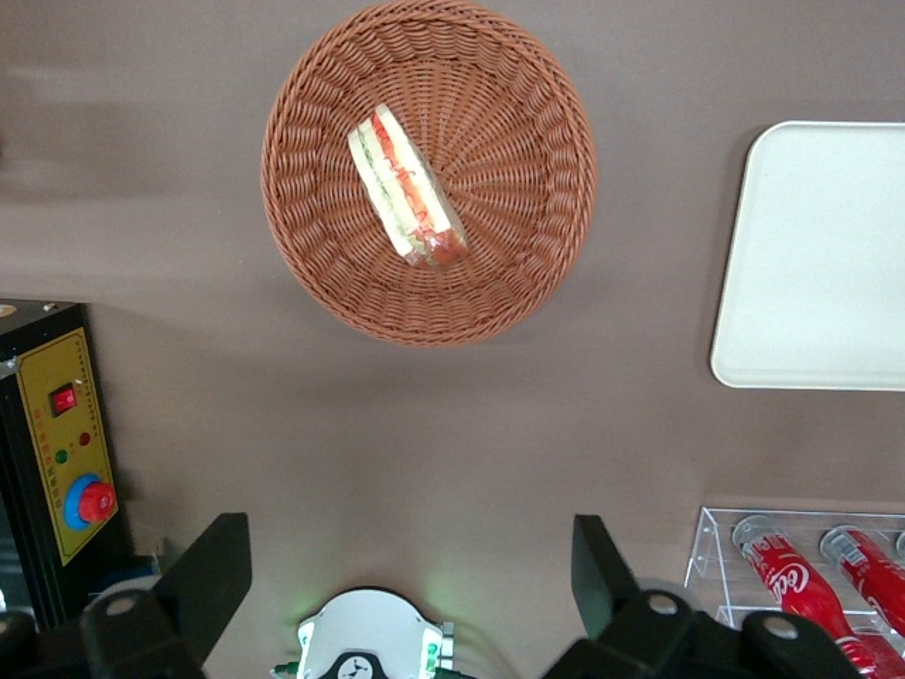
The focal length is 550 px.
> one word, left or right: which side of the cream tray at x=820, y=256 is the sandwich at x=407, y=188 on in the picture?
left
> As the camera sees it, how much left or right, up or down, and forward or back does the sandwich at x=407, y=188 need to travel to get to the round reddish-brown basket at x=523, y=268? Use inches. Positive means right and down and forward.
(+4.1, +2.0, +3.7)
> Is the sandwich at x=407, y=188 thinner than 0.9in in width? (yes/no)
No
